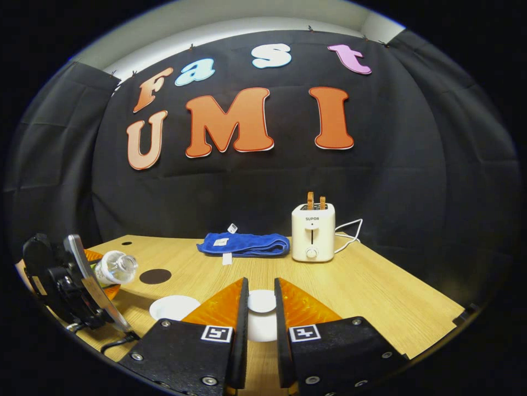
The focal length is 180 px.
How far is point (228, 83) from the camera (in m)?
0.59
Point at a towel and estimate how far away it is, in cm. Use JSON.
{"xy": [244, 243], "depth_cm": 56.0}
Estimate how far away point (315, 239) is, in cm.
41.3
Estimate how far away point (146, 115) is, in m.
0.67
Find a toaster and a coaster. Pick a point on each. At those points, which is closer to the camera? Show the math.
Toaster: pixel (312, 234), depth ≈ 41.5 cm
Coaster: pixel (155, 276), depth ≈ 36.8 cm
Compare the depths: 36.8 < 41.5
Answer: coaster
